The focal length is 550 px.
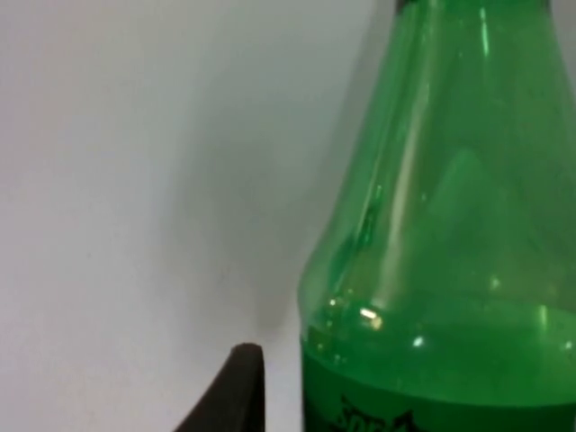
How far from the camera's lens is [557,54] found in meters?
0.127

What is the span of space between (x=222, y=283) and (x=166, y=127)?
4.1cm

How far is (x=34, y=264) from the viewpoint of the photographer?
0.467 feet

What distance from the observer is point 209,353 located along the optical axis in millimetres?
142

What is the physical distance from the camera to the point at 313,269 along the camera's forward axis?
0.452ft

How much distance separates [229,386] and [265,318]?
4.5 cm

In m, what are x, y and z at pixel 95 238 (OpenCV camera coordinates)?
(-0.049, 0.002, 0.140)

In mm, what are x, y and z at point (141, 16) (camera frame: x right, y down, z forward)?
(-35, -52, 133)

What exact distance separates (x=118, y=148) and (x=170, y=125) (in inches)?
0.57

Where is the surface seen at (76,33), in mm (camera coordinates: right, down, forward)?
(-51, -48, 134)

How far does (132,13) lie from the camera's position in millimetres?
133

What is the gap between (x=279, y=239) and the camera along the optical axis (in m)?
0.137

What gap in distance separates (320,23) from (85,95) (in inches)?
2.35

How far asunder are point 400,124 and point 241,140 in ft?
0.126

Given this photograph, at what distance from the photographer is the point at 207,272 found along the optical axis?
0.139 meters

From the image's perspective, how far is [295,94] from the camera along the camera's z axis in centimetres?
13.3

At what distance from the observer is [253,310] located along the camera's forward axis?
14.0 centimetres

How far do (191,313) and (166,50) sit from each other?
6.5 cm
